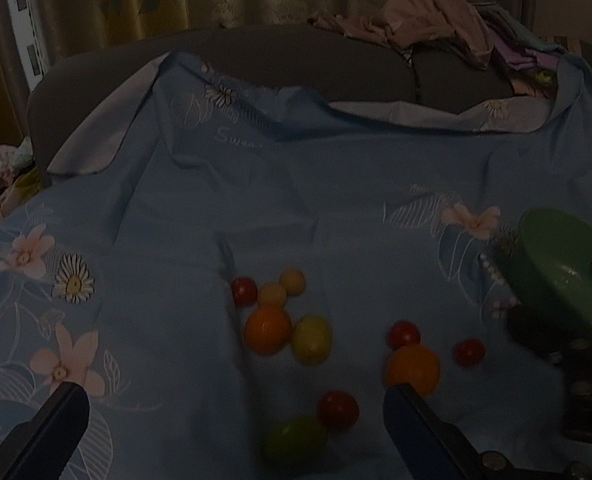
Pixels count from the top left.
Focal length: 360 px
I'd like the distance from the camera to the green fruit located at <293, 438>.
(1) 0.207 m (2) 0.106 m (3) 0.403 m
1
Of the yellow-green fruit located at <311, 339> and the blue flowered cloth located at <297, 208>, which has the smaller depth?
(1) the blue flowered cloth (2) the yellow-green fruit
2
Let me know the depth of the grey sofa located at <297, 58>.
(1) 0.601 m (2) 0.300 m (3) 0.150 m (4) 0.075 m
1
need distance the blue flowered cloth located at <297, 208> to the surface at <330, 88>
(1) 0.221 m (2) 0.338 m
2
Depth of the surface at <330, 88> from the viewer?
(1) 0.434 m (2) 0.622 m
2
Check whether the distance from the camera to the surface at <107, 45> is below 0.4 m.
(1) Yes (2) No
2
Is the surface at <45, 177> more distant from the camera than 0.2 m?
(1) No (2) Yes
2
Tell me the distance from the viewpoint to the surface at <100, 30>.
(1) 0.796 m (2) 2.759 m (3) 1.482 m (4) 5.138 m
1
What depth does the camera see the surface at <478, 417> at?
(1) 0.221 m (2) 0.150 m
1
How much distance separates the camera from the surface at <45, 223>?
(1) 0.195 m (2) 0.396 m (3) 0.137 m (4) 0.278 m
2
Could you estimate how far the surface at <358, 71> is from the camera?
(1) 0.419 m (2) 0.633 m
2
